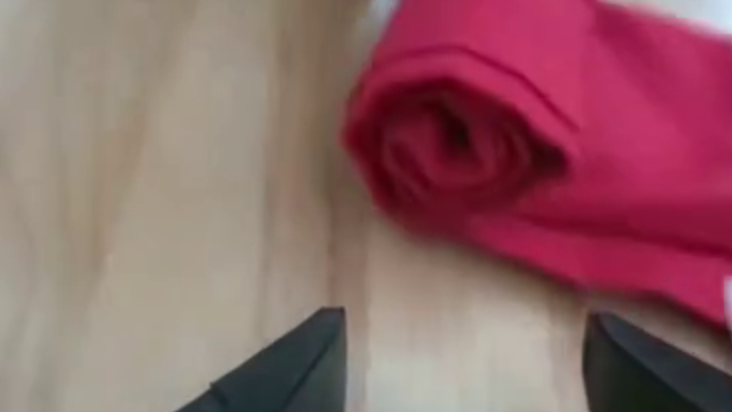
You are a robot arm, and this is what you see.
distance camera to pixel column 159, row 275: 5 inches
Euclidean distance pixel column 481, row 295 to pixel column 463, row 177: 1 inch
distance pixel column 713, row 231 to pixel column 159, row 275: 5 inches
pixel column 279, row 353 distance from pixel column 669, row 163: 4 inches
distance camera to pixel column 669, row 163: 6 inches
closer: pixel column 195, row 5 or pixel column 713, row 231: Pixel column 713, row 231
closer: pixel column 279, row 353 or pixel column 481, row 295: Pixel column 279, row 353
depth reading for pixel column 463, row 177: 5 inches
